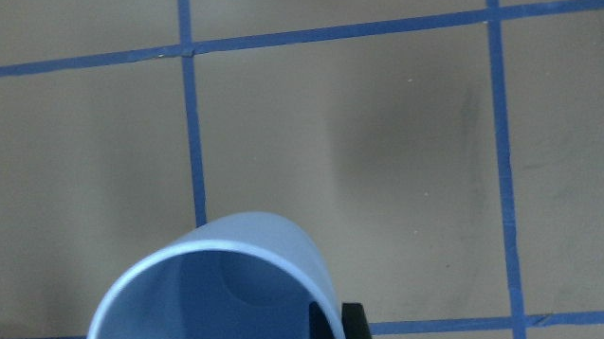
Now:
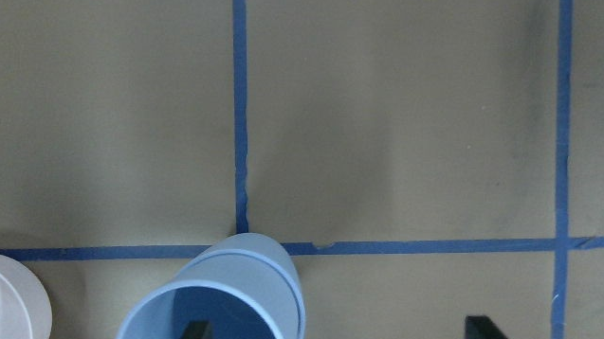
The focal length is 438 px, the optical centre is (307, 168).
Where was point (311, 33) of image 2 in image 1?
[261, 134]
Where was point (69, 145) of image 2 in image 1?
[56, 245]
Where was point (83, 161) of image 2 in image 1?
[69, 259]
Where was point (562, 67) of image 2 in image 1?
[502, 150]
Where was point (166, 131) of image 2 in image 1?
[138, 229]
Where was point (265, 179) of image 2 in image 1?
hidden
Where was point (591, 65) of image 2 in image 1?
[531, 146]
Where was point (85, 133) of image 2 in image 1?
[69, 234]
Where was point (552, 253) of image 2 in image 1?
[509, 331]
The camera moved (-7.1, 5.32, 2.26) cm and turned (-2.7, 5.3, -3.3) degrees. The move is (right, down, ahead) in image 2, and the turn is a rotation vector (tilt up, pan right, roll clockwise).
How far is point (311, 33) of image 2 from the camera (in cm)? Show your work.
Match in image 1: (261, 134)
Lens distortion: small
With the camera's turn undone = (261, 134) rotated by (2.7, -5.3, 3.3) degrees = (222, 109)
Shift in x = 222 - 311 = -89 px
Pixels from centre = 222 - 307 = -85 px
Depth = (focal length · move right - pixels from centre · move ahead) / shift = (438 · (-7.1) - (-85) · 2.26) / (-89) = (-3109.8 - (-192.1)) / (-89) = -2917.7 / (-89) = 32.8 cm
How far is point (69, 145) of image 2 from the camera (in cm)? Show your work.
Match in image 1: (56, 245)
Lens distortion: small
With the camera's turn undone = (56, 245) rotated by (2.7, -5.3, 3.3) degrees = (-3, 211)
Shift in x = -3 - 69 = -72 px
Pixels from centre = -3 - 307 = -310 px
Depth = (focal length · move right - pixels from centre · move ahead) / shift = (438 · (-7.1) - (-310) · 2.26) / (-72) = (-3109.8 - (-700.6)) / (-72) = -2409.2 / (-72) = 33.5 cm
